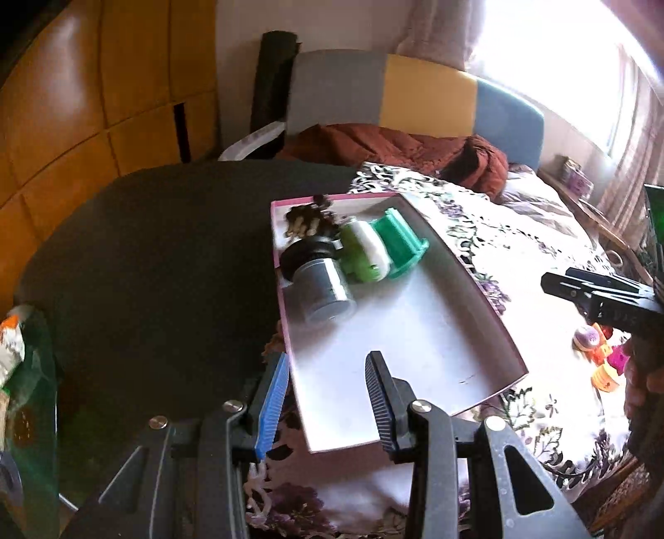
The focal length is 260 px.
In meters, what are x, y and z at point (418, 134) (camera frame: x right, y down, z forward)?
(0.350, -0.590, 0.795)

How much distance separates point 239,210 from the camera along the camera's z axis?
0.35 m

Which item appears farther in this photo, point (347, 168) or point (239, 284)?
point (347, 168)

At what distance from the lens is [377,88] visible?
0.73 metres

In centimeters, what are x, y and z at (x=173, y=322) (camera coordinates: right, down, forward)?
(-15.2, 3.3, 21.9)

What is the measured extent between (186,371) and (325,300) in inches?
5.30

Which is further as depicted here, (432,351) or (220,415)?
(432,351)

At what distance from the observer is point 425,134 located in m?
0.79

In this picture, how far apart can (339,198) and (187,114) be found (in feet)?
3.53

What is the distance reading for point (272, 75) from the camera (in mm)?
787

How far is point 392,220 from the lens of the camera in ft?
0.80

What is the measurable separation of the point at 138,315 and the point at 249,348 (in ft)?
0.46

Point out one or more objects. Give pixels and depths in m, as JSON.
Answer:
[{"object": "dark round table", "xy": [145, 257], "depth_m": 0.284}, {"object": "black lid", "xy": [308, 252], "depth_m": 0.217}]

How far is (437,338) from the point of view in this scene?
0.705 ft

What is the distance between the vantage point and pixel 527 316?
24.0 centimetres

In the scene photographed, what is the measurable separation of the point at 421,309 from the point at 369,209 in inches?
7.02

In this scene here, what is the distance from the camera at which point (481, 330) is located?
0.713ft

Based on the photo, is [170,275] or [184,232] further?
[184,232]
